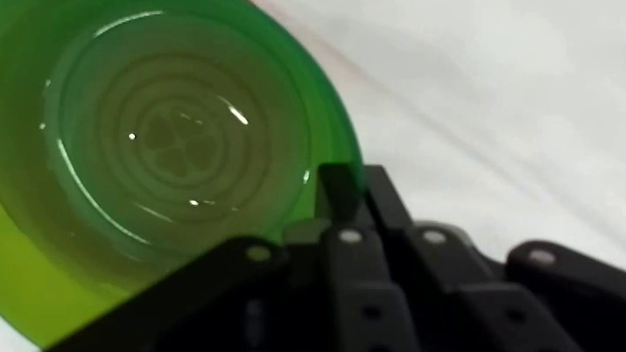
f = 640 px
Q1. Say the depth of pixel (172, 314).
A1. 9.9 cm

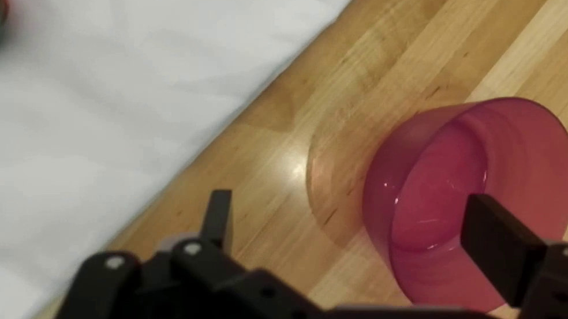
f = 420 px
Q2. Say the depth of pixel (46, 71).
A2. 17.5 cm

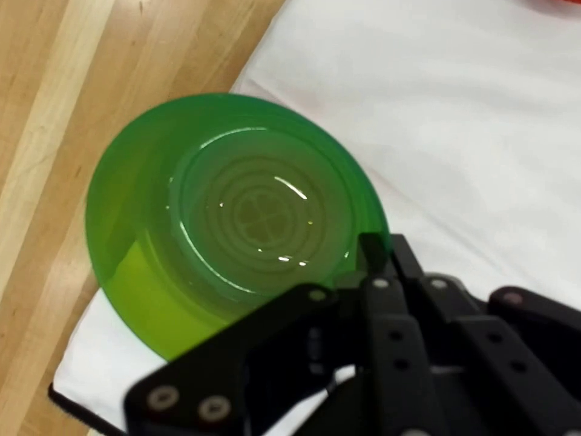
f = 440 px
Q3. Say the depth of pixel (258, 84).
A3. 27.3 cm

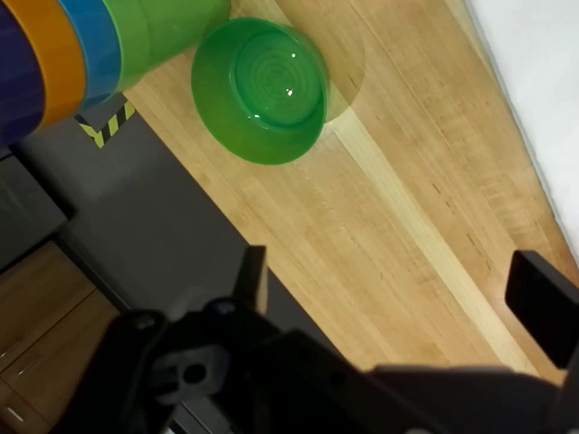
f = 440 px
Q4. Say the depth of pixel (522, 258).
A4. 14.8 cm

